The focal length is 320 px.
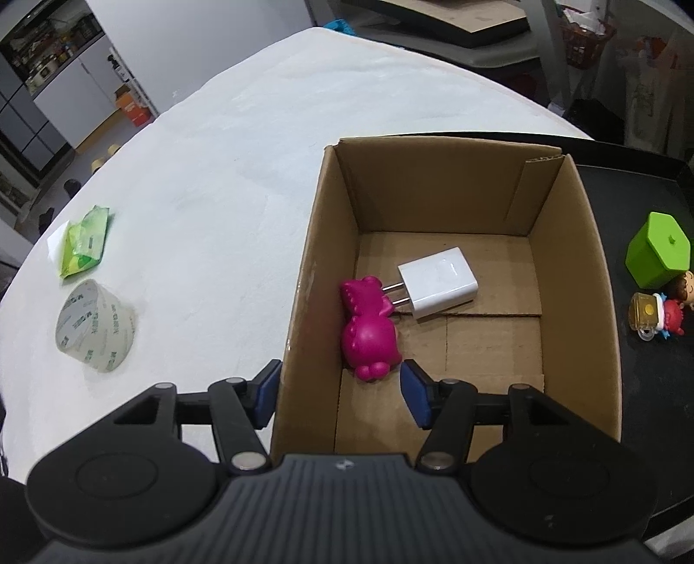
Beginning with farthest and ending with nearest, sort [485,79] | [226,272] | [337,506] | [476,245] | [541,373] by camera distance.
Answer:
[485,79]
[226,272]
[476,245]
[541,373]
[337,506]

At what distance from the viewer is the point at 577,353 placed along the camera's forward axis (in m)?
0.133

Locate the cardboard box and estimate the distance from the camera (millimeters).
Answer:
(572,269), 145 millimeters

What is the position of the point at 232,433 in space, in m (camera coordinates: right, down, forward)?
(-0.027, 0.035, 0.069)

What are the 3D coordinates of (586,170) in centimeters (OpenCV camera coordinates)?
(24.1, -11.7, 23.4)

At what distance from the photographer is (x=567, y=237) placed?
0.494 ft

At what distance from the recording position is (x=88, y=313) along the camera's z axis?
0.910 ft

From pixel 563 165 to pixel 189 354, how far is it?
30.8 cm

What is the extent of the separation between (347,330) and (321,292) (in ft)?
0.111

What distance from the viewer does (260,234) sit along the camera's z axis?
0.940 feet

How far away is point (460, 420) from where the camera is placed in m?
0.075

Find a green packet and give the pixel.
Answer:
[85,241]

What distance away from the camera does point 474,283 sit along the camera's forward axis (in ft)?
0.631

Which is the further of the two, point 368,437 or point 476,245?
point 476,245

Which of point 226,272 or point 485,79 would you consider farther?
point 485,79

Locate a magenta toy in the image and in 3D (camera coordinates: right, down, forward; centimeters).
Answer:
[369, 329], at (1.5, 2.4, 18.6)

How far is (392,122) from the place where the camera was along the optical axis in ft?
1.042

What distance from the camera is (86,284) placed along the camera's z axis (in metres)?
0.256

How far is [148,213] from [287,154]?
0.202 m

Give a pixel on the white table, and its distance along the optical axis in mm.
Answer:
[216,173], 351 mm

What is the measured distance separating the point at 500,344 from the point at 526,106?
0.933 feet

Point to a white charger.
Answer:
(438,282)
